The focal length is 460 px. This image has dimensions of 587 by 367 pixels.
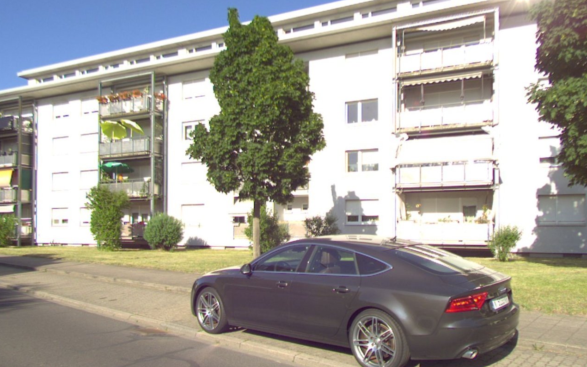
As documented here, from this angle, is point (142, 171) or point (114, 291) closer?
point (114, 291)

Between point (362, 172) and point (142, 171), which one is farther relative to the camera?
point (142, 171)

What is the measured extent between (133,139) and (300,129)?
22274 mm

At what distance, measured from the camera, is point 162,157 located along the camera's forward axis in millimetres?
32005

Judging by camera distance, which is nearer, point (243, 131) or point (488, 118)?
point (243, 131)

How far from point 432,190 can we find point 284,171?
1074 cm

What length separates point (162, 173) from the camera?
31.9m

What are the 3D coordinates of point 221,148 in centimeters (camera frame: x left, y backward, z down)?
(219, -1431, -103)

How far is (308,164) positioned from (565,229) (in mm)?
13589

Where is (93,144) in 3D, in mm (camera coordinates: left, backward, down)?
(15275, -35876, -2862)

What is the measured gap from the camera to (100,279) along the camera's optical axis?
13.8 metres

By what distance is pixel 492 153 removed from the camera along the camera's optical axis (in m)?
21.7

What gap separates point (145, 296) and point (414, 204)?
1734 centimetres

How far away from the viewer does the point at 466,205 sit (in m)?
23.9

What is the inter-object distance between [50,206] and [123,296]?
30348mm

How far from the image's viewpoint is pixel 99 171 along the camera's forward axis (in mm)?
32212

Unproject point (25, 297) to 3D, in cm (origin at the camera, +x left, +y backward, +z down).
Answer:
(672, -1150, 278)

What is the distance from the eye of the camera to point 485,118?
2189cm

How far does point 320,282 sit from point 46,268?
15.9m

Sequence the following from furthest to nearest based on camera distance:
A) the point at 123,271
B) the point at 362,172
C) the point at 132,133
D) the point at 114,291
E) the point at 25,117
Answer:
the point at 25,117
the point at 132,133
the point at 362,172
the point at 123,271
the point at 114,291

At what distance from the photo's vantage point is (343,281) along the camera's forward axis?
5.26m

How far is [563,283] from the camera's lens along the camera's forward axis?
421 inches

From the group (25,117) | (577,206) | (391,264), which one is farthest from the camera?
(25,117)
